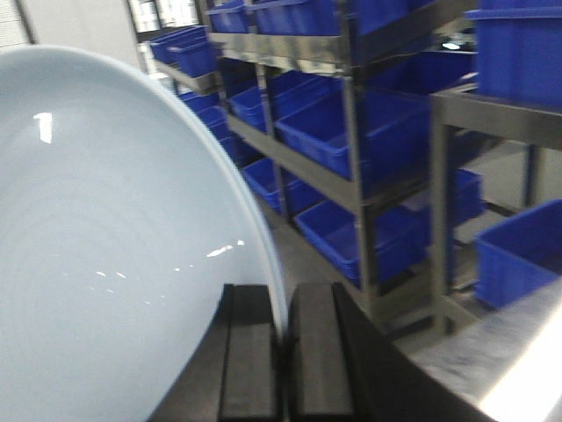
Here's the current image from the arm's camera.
Which of the spot at (273, 41) and the spot at (162, 377) is the camera farther from? Use a full sentence.
When the spot at (273, 41) and the spot at (162, 377) are compared by camera distance, the farther is the spot at (273, 41).
Which of the spot at (197, 389) and the spot at (370, 299) is the camera farther from? Use a full sentence.
When the spot at (197, 389) and the spot at (370, 299) are compared by camera distance, the farther is the spot at (370, 299).
Which of the spot at (313, 133) and the spot at (150, 227) is the camera farther from? Use a full sentence.
When the spot at (313, 133) and the spot at (150, 227) are compared by camera distance, the farther is the spot at (313, 133).
